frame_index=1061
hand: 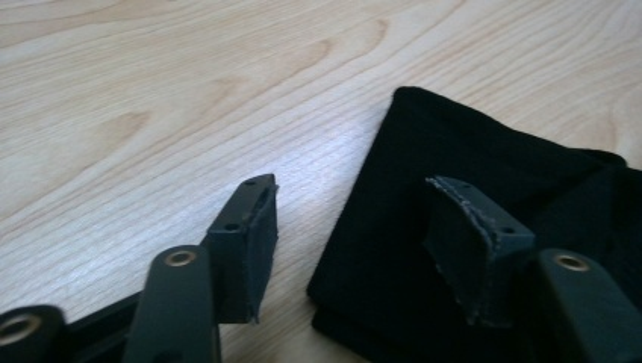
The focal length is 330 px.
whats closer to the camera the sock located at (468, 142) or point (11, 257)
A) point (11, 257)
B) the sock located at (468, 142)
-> A
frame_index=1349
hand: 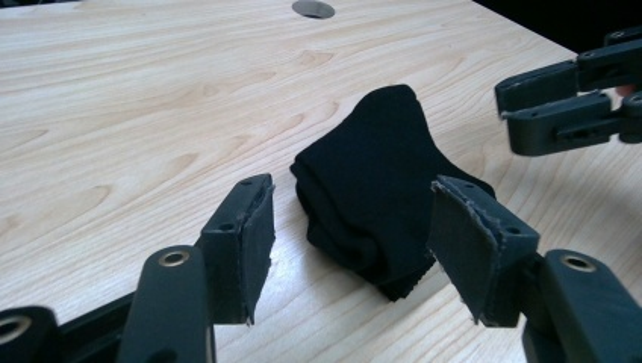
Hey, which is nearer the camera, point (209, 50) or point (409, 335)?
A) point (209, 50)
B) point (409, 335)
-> B
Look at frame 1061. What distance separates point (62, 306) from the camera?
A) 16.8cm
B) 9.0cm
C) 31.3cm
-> B
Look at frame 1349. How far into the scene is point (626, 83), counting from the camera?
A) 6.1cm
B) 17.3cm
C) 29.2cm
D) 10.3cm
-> B
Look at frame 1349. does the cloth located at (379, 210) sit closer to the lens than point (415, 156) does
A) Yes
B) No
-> A
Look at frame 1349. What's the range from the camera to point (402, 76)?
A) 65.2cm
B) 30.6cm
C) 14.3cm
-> B
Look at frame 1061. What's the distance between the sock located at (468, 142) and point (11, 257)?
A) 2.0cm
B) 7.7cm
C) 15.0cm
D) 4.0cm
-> C
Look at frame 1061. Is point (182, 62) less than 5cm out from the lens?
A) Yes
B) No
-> B
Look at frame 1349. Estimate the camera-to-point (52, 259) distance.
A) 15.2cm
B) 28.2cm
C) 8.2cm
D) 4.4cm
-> A
